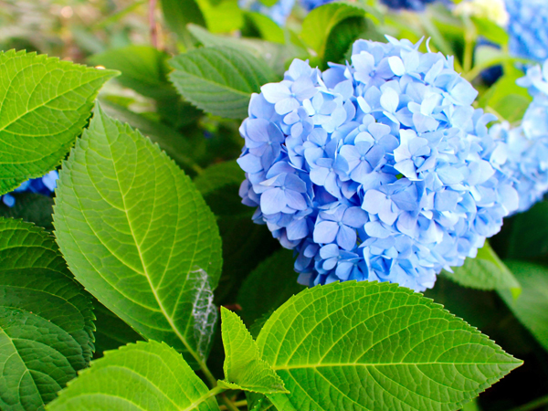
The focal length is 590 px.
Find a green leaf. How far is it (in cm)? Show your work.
Position in the image: (139, 237)
Edge pixels: (86, 131), (203, 363)
Span in pixels = sqrt((203 - 86)^2 + (363 - 131)^2) = 260 px
Real span: about 12.5 cm
Depth = focal length * real span / span in pixels = 590 * 12.5 / 260 = 28.4 cm
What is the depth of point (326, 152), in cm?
28.4
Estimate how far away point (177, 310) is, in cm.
30.2
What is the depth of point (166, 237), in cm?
29.4
